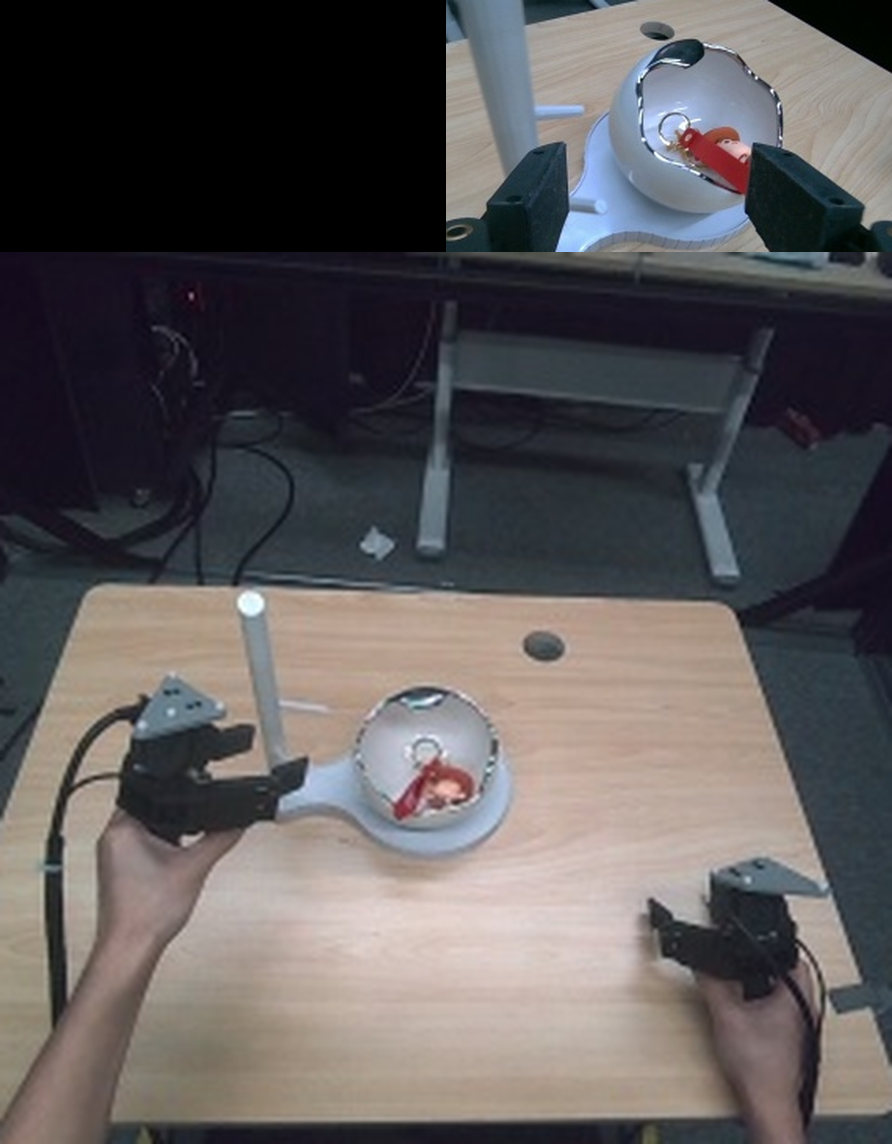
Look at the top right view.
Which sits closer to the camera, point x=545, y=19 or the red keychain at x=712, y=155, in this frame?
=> That's the red keychain at x=712, y=155.
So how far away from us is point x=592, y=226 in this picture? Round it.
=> Around 25 cm.
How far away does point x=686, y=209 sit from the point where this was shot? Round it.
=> I'd estimate 24 cm.
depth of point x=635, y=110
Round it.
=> The camera is 22 cm from point x=635, y=110.
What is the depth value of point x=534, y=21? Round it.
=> The camera is 162 cm from point x=534, y=21.
